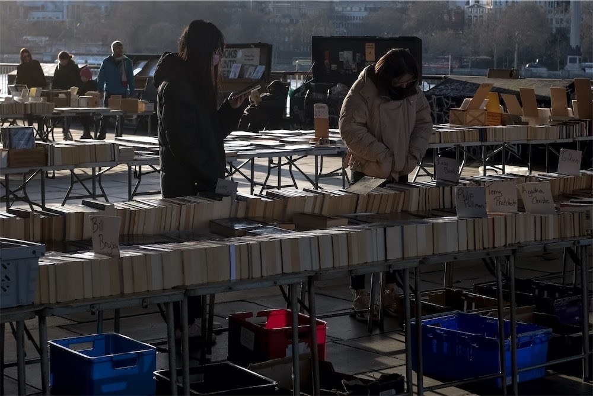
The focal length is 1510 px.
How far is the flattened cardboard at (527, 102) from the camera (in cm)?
1568.5
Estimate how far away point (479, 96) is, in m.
15.422
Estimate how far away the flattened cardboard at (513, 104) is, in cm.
1589.5
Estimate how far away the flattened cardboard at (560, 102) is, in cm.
1561.9
